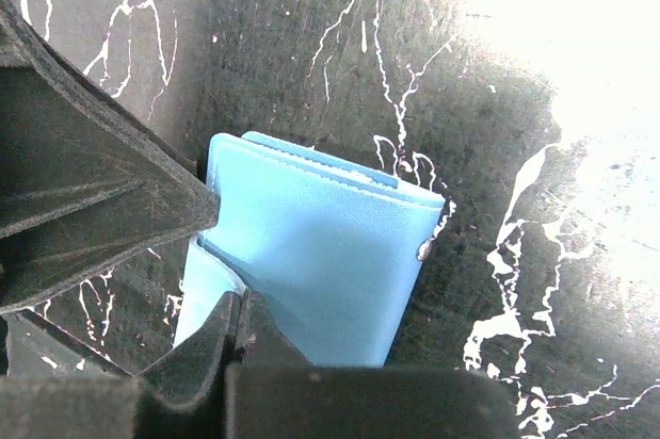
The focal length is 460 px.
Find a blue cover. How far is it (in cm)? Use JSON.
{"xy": [319, 234], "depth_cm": 14.3}
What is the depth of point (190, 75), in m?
0.169
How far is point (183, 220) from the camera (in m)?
0.154
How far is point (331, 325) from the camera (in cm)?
15.0
